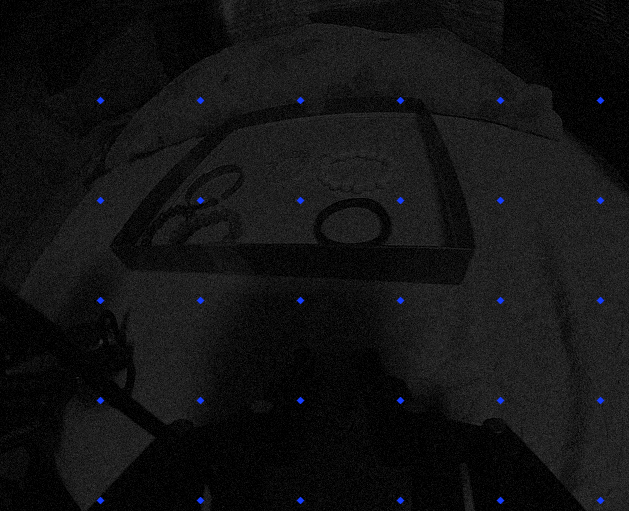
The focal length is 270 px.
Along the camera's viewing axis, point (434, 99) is 305 millimeters out.
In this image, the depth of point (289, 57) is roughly 338 millimeters.
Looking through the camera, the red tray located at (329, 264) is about 145 millimeters away.
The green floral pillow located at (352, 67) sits 310 millimeters from the camera.
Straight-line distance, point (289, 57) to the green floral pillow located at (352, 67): 103 millimeters.
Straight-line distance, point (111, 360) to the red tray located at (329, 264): 153 millimeters.
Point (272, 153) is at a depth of 276 millimeters.
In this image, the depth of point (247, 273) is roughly 166 millimeters.
